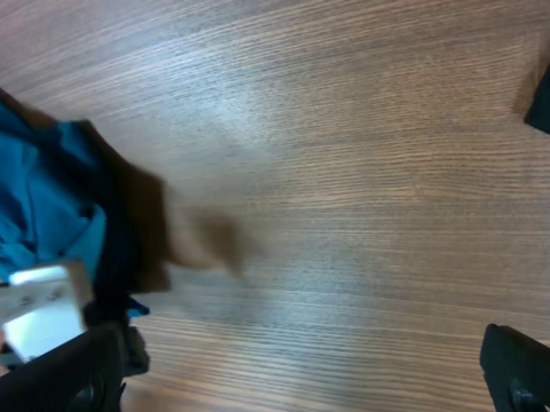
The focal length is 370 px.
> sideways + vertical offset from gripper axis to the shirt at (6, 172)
To center the shirt at (6, 172) on the tool axis, the gripper moves 29.6 centimeters to the left and 4.7 centimeters down.
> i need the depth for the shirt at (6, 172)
I'd estimate 35.5 centimeters.
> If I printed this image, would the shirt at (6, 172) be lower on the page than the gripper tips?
No.
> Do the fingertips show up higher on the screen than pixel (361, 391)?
Yes.
